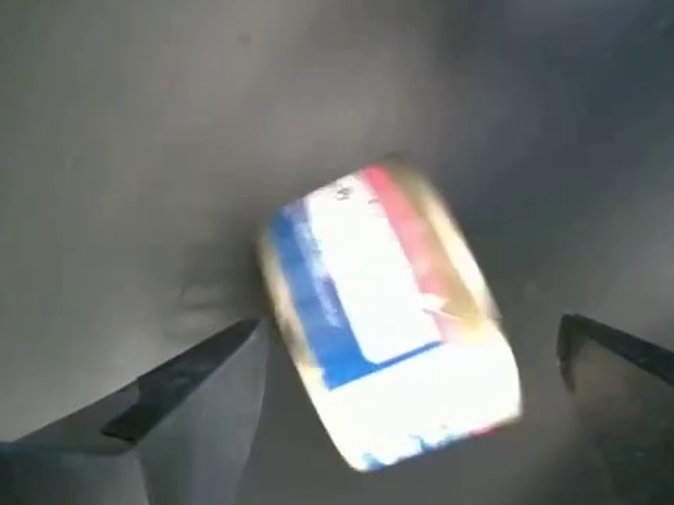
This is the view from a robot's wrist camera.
nearer the camera, the point at (150, 437) or the point at (640, 145): The point at (150, 437).
distance camera to the point at (479, 218): 19.8 cm.
farther item, the point at (422, 300) vs the point at (666, 47): The point at (666, 47).
viewer distance to the point at (609, 504): 21.2 cm.
